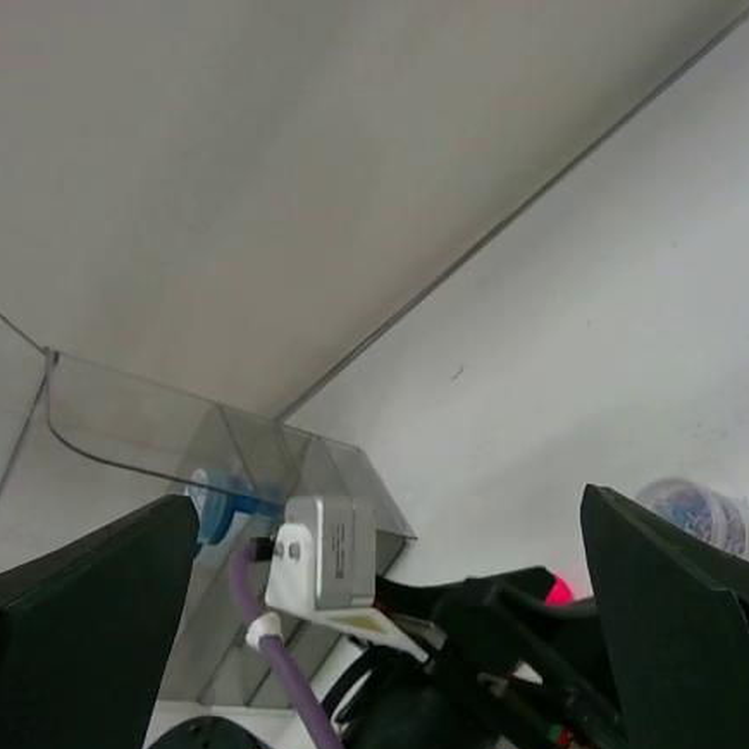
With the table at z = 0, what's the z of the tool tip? 30.2 centimetres.
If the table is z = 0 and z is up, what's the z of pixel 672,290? 0.0 centimetres.
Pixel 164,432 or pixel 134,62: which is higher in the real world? Pixel 134,62.
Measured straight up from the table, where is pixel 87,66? 37.6 centimetres.
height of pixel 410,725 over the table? 20.5 centimetres.
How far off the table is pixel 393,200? 9.8 centimetres.
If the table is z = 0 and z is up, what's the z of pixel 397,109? 15.5 centimetres.
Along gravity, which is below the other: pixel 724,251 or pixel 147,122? Pixel 724,251.
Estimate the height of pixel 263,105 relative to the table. 24.8 centimetres.
